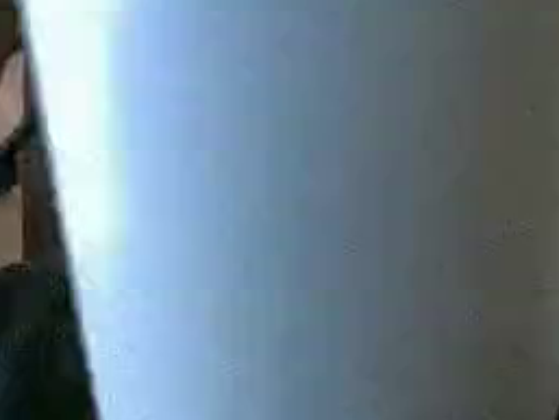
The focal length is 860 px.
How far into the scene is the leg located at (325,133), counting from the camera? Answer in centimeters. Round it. The camera is 5 centimeters from the leg located at (325,133).
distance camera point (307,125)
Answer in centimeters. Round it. Roughly 5 centimeters.
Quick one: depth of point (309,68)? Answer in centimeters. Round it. That's 5 centimeters.
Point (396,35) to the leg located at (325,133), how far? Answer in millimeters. roughly 7 millimeters
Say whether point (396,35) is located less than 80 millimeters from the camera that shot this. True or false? true
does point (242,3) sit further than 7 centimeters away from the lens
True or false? false
